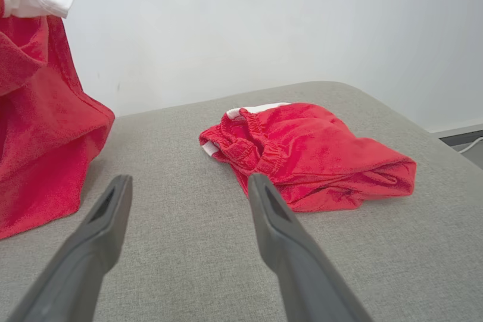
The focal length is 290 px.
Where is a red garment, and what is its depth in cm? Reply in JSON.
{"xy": [331, 169], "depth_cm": 25.5}
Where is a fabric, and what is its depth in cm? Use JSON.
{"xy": [458, 264], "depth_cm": 21.9}
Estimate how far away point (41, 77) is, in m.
0.26
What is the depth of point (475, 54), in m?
0.71
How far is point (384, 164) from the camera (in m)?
0.26
